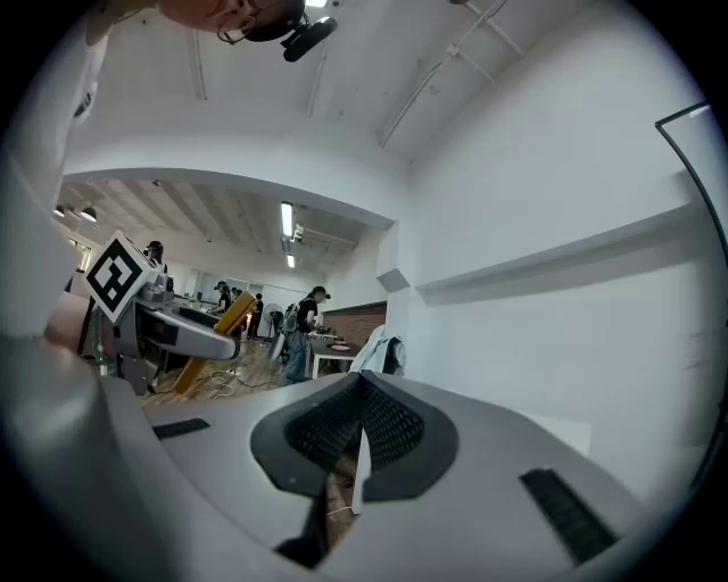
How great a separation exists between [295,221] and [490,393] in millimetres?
4576

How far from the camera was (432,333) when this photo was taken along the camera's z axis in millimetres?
1358

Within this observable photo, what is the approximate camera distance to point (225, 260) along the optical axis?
5129 mm

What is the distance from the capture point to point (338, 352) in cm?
200.3

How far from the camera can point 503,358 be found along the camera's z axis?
2.521 feet

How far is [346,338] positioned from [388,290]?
7.089ft

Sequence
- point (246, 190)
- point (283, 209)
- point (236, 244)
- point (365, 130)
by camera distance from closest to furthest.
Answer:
point (246, 190) → point (365, 130) → point (283, 209) → point (236, 244)

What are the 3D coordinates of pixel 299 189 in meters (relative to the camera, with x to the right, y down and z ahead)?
(-0.588, -0.870, 1.368)

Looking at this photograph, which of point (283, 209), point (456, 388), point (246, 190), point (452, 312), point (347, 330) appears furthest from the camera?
point (347, 330)

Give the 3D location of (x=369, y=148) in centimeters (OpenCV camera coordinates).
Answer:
(4.7, -167.2, 175.4)

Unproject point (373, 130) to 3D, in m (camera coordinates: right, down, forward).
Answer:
(0.110, -2.026, 1.772)

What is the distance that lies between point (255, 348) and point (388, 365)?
14.735 ft

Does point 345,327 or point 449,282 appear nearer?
point 449,282

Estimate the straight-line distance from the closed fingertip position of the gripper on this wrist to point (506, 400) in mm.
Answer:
1107

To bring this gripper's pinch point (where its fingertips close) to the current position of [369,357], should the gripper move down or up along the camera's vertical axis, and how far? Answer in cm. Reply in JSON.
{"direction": "down", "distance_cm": 44.3}

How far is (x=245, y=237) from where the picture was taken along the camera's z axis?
5137 mm

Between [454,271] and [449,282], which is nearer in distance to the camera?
[454,271]

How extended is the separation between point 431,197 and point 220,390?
11.572 ft

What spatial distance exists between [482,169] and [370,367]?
1572 mm

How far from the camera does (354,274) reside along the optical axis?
3.63m

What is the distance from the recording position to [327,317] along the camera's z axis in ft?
19.10

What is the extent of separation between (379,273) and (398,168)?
136.3 cm

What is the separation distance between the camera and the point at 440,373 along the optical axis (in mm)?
1164

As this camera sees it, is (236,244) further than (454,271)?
Yes

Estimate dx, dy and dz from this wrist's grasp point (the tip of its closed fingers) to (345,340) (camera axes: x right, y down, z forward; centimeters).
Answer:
(-43.0, 114.1, 352.7)

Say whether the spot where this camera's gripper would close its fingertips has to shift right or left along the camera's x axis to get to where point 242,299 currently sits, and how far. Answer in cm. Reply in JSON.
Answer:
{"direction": "left", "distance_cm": 12.7}

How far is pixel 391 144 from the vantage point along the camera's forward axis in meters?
1.80
